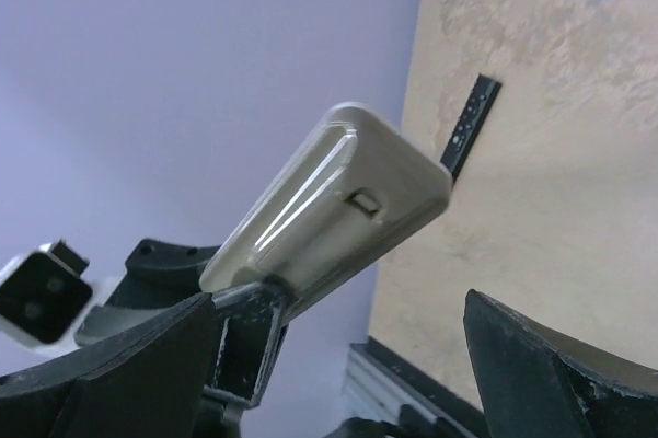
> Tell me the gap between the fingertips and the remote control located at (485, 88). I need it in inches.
17.4 inches.
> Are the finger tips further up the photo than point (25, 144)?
No.
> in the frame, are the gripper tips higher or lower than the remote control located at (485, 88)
Lower.
